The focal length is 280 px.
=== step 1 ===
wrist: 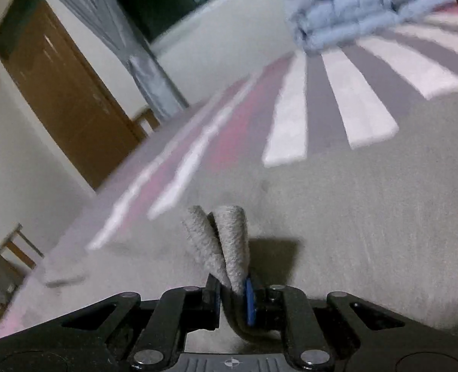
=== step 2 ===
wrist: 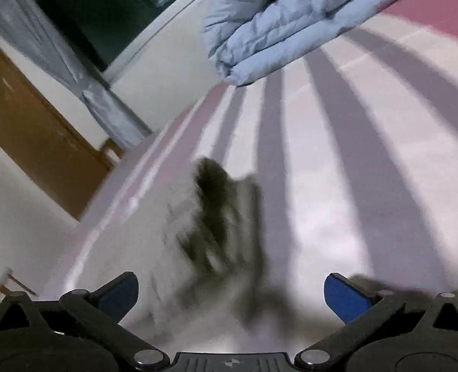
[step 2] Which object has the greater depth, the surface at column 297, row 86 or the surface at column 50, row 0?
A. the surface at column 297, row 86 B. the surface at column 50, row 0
B
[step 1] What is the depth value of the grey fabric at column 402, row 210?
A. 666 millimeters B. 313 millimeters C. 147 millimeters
C
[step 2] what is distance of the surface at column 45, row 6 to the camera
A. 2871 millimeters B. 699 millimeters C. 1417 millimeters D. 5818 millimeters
C
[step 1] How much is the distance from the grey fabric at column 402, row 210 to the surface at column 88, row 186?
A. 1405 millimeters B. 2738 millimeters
B
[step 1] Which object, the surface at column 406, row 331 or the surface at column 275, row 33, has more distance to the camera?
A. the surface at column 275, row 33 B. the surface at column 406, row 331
A
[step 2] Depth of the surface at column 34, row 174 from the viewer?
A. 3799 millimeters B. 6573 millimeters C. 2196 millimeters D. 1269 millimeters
C
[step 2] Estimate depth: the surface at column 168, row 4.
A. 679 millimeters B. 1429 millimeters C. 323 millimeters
B
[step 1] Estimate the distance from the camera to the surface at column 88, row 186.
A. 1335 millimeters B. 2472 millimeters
B
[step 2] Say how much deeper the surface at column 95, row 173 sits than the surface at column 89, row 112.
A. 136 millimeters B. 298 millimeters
B
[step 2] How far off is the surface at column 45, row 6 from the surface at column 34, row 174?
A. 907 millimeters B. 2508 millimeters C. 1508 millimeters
C
